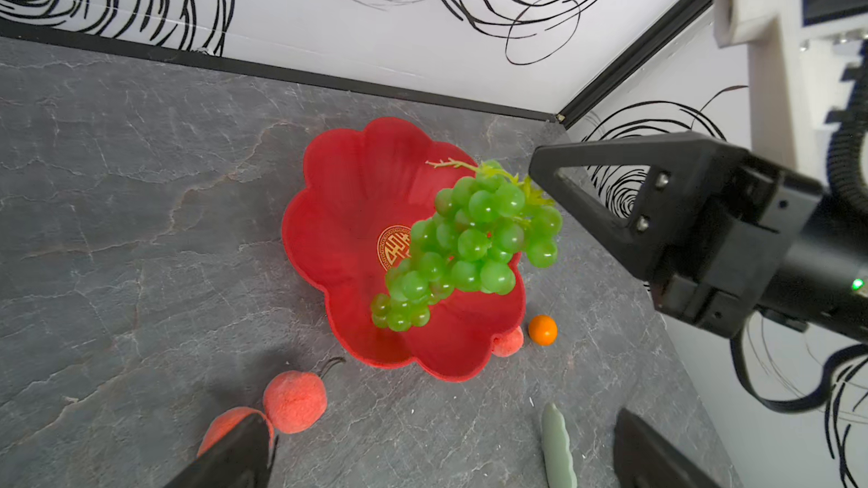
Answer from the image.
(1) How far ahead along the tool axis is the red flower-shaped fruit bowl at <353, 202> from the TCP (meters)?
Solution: 0.29
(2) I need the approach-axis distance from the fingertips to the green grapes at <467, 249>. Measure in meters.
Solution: 0.11
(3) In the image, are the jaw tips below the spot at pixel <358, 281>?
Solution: yes
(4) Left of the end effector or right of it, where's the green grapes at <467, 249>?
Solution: right
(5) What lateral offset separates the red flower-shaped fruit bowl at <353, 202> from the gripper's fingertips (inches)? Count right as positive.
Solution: -4
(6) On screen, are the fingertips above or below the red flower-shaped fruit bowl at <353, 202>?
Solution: below
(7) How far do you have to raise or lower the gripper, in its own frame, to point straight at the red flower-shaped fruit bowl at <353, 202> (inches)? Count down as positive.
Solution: 3
